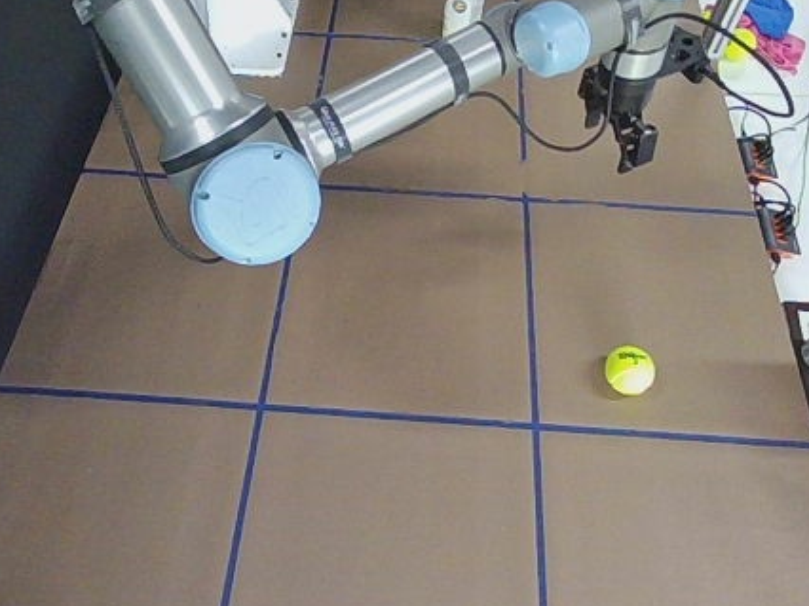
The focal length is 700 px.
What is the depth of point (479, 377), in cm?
105.1
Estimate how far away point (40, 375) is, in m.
1.049
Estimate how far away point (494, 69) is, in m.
0.849
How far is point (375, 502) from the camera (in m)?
0.948
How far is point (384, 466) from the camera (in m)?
0.974
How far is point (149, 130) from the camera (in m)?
1.325
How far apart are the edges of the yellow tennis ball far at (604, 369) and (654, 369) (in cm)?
6.8
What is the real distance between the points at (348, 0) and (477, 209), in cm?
60.8
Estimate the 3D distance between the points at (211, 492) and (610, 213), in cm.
77.7
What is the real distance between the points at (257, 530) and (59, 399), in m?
0.356
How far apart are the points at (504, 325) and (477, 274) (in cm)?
9.8
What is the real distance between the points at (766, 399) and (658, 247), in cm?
28.3
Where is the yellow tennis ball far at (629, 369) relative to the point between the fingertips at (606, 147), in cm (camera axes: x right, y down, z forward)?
2.8, 31.7, -1.3
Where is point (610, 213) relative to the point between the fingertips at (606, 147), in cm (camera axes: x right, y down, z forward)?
7.0, 9.6, 20.8
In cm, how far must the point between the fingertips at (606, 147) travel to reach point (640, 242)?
25.2
